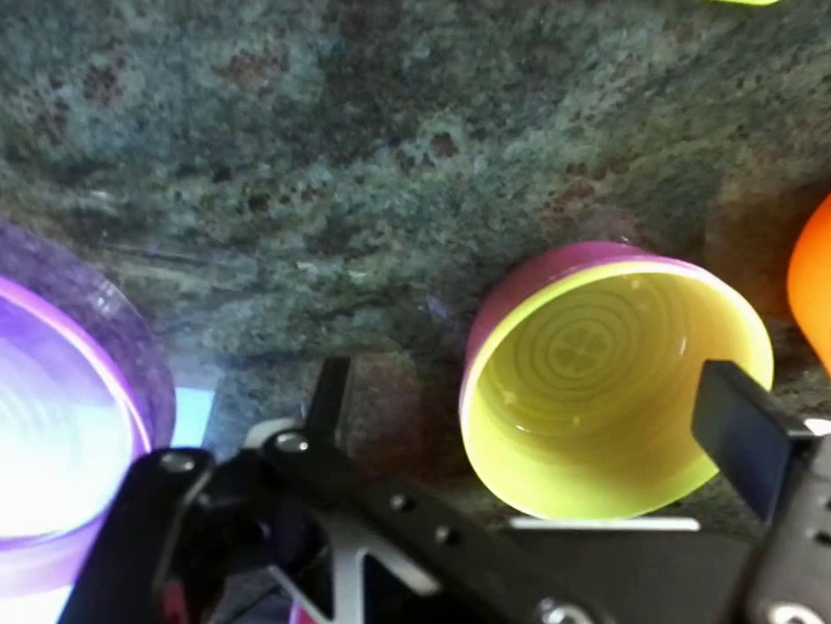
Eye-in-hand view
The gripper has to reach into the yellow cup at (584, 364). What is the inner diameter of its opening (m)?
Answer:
0.111 m
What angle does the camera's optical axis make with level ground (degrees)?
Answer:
61 degrees
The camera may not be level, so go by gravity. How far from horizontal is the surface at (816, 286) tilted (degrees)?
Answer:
77 degrees
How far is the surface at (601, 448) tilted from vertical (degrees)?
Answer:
19 degrees
